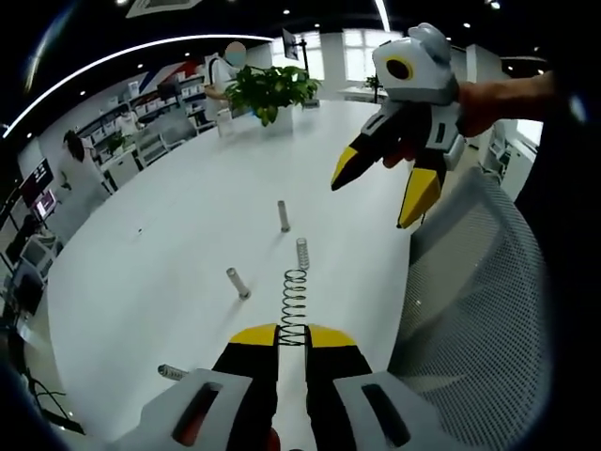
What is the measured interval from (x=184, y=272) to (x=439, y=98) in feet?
1.370

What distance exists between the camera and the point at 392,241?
0.304 metres

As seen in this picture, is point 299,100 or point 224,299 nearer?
point 224,299

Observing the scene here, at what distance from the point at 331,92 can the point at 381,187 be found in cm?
525.8

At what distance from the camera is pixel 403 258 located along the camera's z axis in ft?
0.907

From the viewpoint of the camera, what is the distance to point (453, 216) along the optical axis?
0.229m

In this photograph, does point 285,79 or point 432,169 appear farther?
point 285,79

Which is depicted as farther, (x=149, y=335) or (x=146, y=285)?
(x=146, y=285)

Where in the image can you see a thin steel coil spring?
(293, 302)

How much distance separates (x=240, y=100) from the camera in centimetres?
63.6

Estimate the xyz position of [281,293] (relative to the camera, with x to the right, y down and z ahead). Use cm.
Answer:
(-2.0, 8.0, 26.2)

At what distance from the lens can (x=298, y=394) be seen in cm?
16.6

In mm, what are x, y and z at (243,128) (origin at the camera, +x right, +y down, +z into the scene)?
(-292, -594, 975)

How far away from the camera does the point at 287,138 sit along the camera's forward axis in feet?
2.366

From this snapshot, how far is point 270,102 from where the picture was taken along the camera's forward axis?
0.639m

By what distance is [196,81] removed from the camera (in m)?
3.764

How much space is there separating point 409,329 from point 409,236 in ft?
0.533

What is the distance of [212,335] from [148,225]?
14.59 inches
